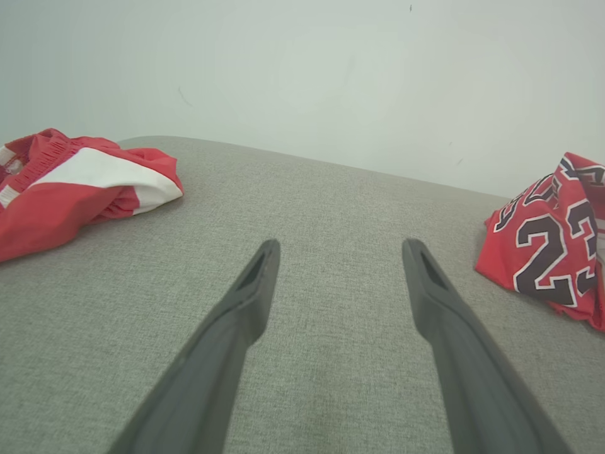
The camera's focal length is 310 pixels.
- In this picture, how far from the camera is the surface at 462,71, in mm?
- 536 millimeters.
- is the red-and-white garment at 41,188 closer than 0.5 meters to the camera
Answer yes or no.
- Yes.
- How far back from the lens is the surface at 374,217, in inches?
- 12.7 inches.
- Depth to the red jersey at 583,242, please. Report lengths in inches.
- 8.3 inches.
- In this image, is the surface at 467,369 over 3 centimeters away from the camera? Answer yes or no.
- Yes.
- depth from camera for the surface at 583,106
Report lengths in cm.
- 52.4 centimeters.
